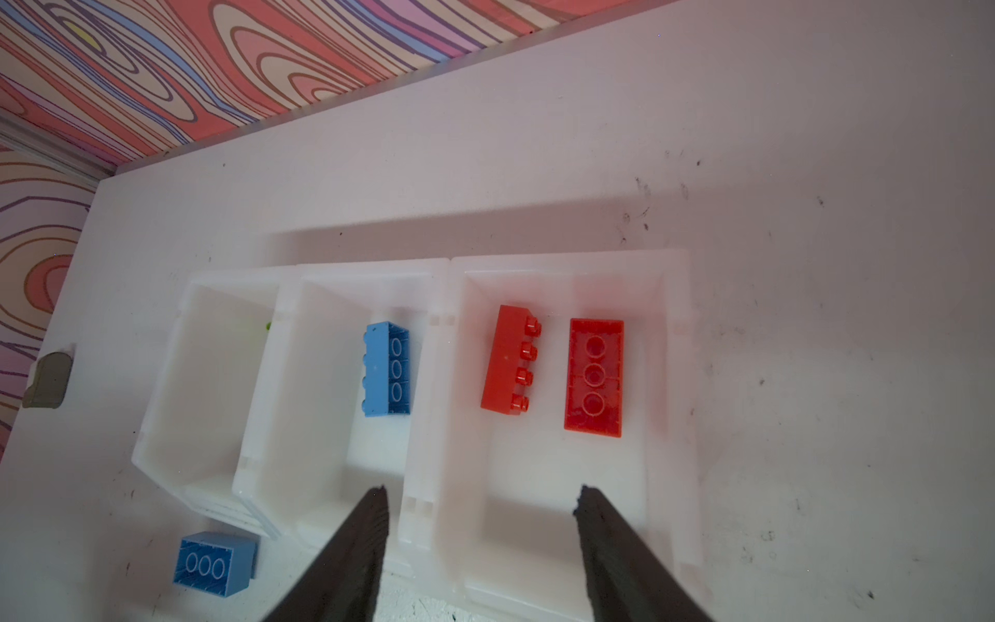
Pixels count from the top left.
Prompt: After mirroring the image horizontally, which of the two has the larger x coordinate, the blue lego at (x=388, y=381) or the red lego at (x=592, y=413)? Format: JSON
Response: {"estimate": "the blue lego"}

Prompt: If this photo were mirrored by mistake, on which side of the red lego at (x=592, y=413) would the blue lego at (x=388, y=381) appear, left or right? Format: JSON
Response: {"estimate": "right"}

